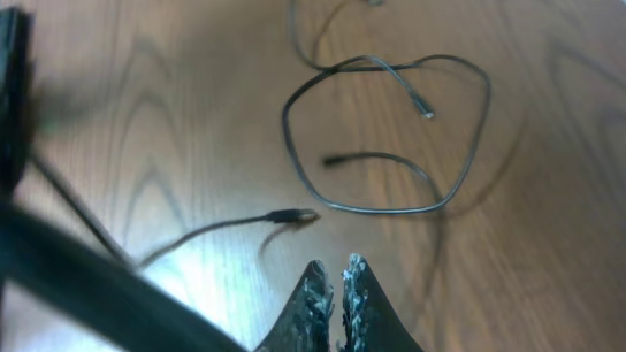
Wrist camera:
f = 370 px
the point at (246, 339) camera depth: 331 mm
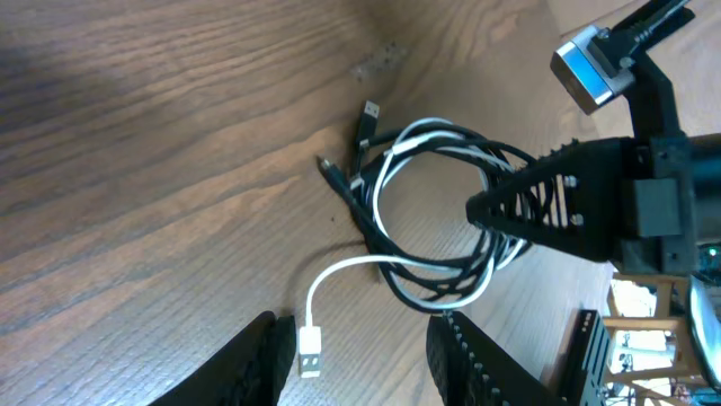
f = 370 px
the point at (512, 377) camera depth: 63 mm
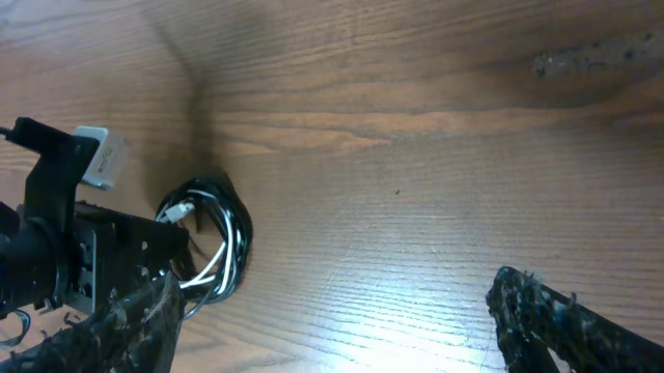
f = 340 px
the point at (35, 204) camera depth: 237 mm
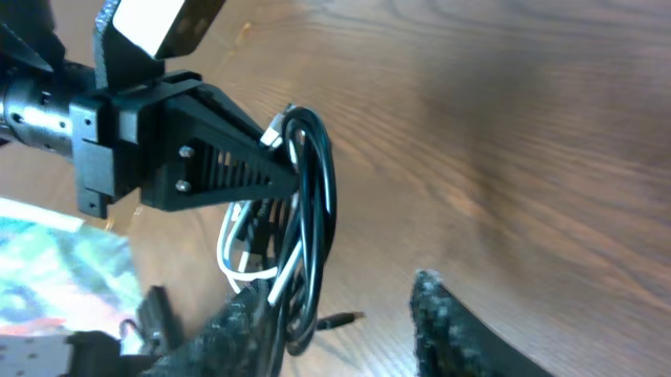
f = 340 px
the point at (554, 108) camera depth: 305 mm
